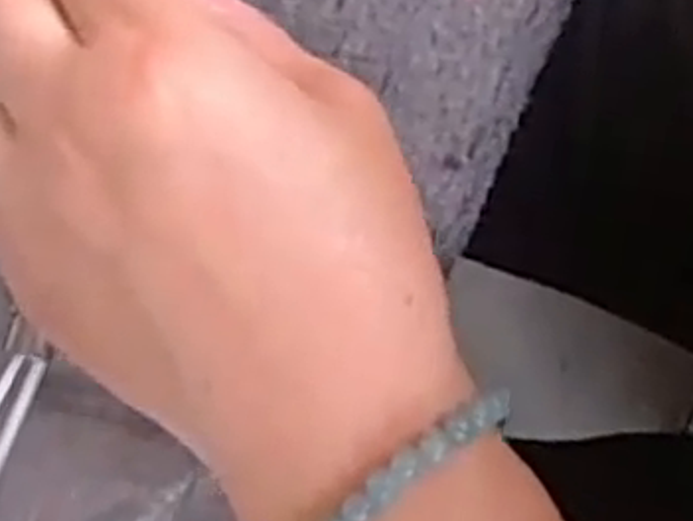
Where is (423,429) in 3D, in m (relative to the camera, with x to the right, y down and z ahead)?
(0.013, 0.028, 0.219)

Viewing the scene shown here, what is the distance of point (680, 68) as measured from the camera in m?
0.531

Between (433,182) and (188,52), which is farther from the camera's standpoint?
(433,182)

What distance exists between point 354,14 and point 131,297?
8.6cm

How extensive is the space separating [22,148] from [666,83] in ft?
1.202

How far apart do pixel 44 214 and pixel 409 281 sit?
66 millimetres

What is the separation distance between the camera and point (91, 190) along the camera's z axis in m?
0.217

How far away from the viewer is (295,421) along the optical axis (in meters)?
0.218

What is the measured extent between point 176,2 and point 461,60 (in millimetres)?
75

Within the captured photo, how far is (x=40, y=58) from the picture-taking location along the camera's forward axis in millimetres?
222

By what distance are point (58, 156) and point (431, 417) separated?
7.9 centimetres

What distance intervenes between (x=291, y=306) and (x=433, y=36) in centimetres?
8.1

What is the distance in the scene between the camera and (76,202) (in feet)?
0.719

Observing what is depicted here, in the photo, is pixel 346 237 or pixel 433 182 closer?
pixel 346 237

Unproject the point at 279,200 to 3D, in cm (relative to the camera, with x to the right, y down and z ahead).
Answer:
(-1.1, -1.0, 21.5)

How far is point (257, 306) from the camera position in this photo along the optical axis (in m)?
0.216

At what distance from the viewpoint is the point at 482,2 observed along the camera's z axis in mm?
271

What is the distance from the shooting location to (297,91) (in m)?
0.222

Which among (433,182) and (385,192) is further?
(433,182)

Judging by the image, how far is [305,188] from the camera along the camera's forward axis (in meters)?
0.217

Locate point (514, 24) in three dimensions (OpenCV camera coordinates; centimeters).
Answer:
(3.6, -5.0, 27.1)
